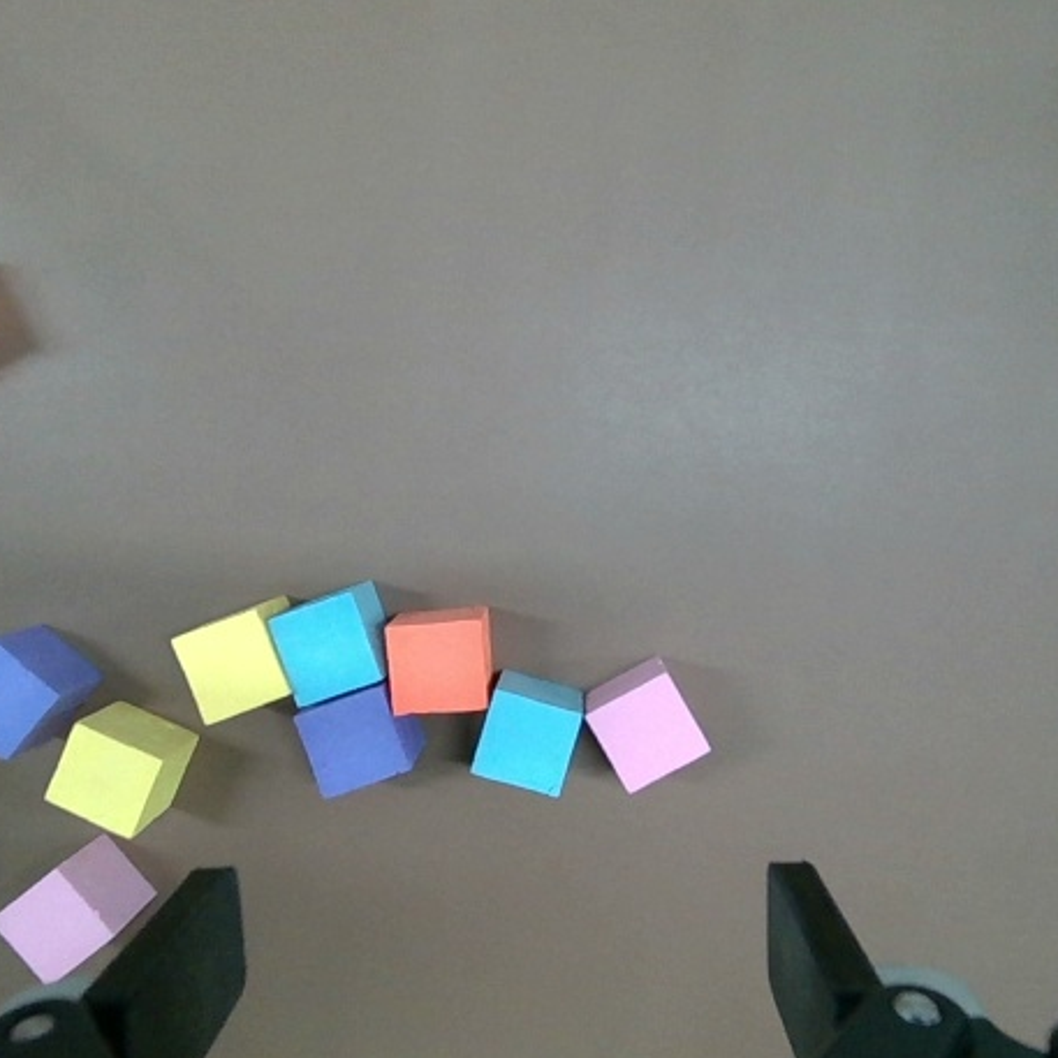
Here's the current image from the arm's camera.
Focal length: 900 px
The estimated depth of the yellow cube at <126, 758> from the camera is 0.577m.
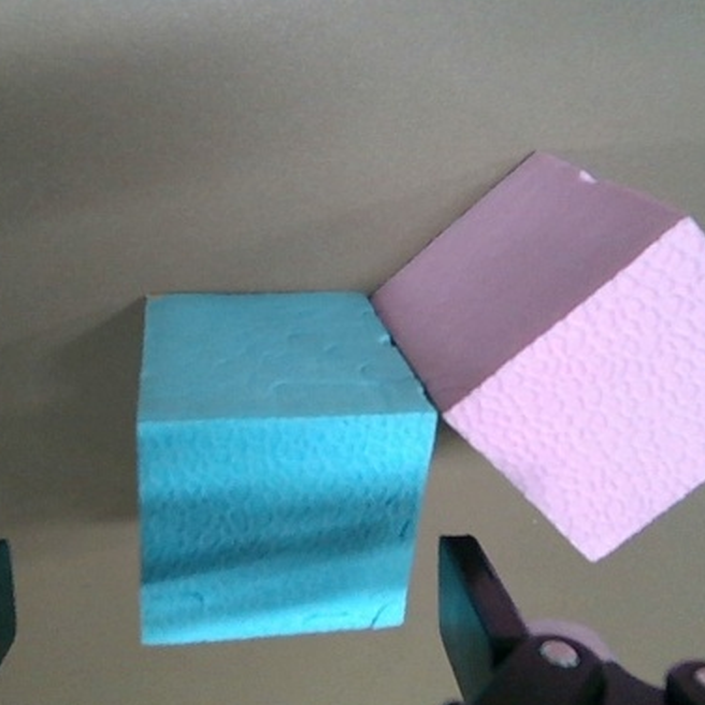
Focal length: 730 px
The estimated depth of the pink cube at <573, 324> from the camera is 0.136m.
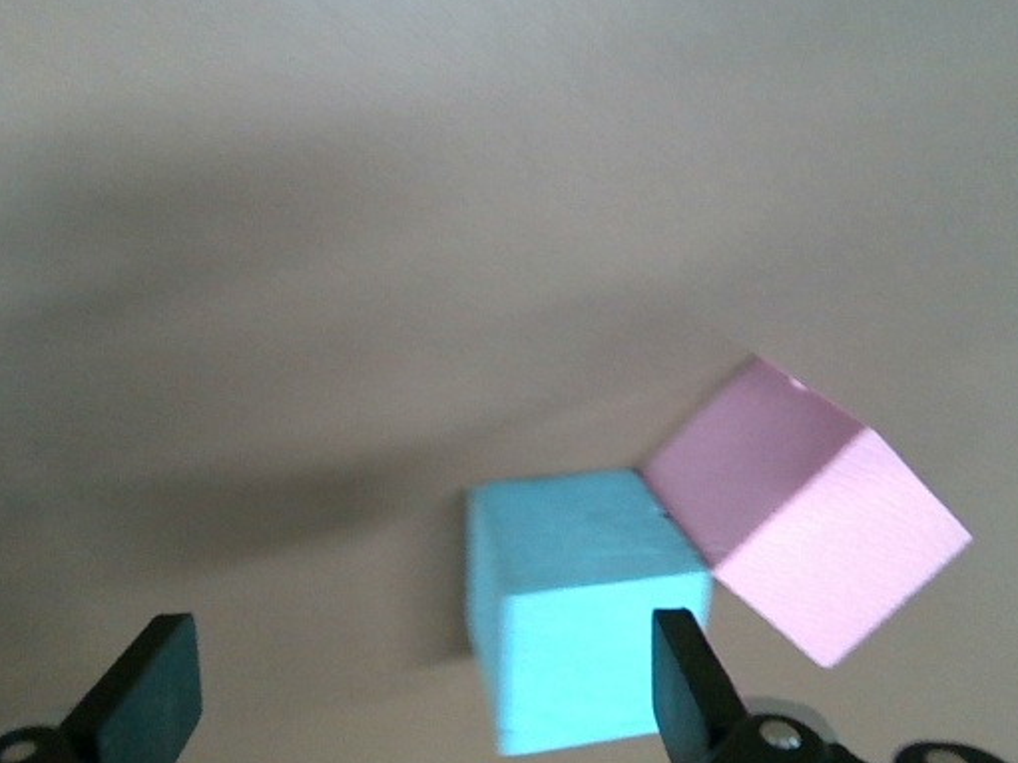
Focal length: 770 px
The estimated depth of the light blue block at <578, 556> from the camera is 0.224m.
